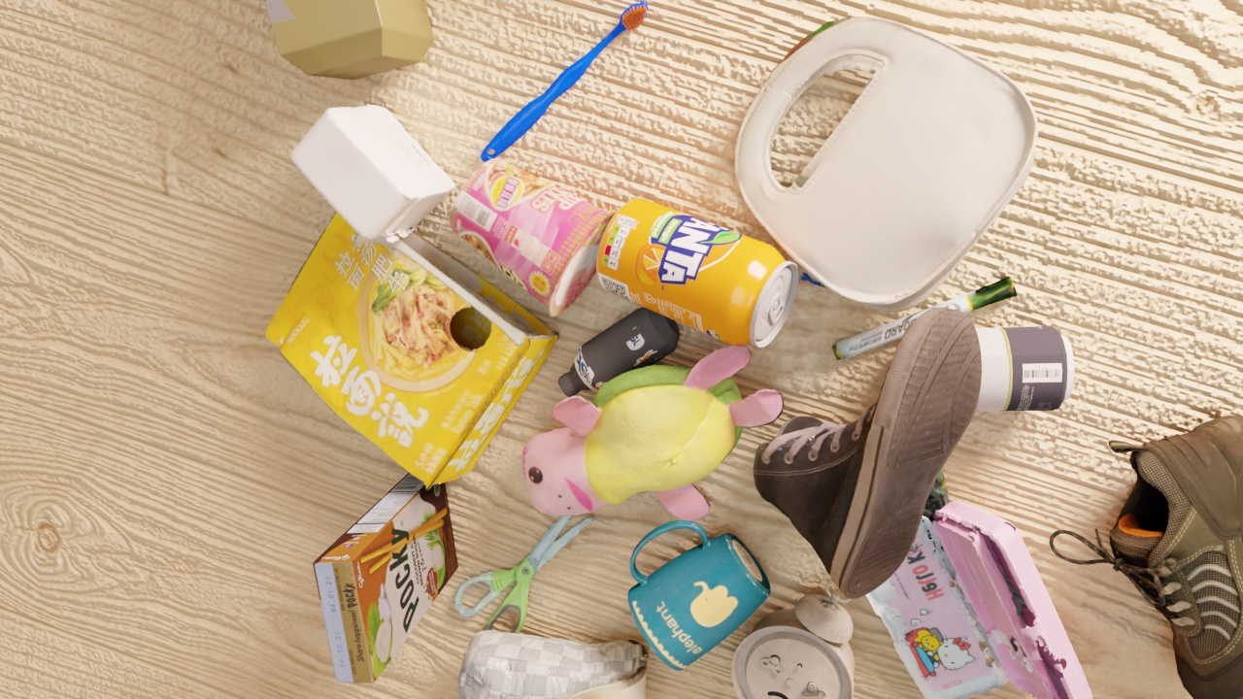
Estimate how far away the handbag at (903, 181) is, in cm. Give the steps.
Edges: (970, 55), (796, 263)
Real size ≈ 20.3 cm
Apparent size = √((970 - 796)² + (263 - 55)²) = 271 px
Focal length ≈ 890 px
Depth = focal length × real size / apparent size = 890 × 20.3 / 271 = 66.7 cm
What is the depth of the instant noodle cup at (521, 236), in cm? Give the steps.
Edges: (472, 176), (593, 275)
Real size ≈ 12.5 cm
Apparent size = √((593 - 472)² + (275 - 176)²) = 156 px
Depth = focal length × real size / apparent size = 890 × 12.5 / 156 = 71.3 cm
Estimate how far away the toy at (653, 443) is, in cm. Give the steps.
Edges: (524, 473), (783, 408)
Real size ≈ 22.1 cm
Apparent size = √((783 - 524)² + (473 - 408)²) = 267 px
Depth = focal length × real size / apparent size = 890 × 22.1 / 267 = 73.7 cm
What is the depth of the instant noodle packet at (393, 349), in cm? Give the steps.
Edges: (297, 276), (506, 419)
Real size ≈ 21.9 cm
Apparent size = √((506 - 297)² + (419 - 276)²) = 253 px
Depth = focal length × real size / apparent size = 890 × 21.9 / 253 = 77.0 cm
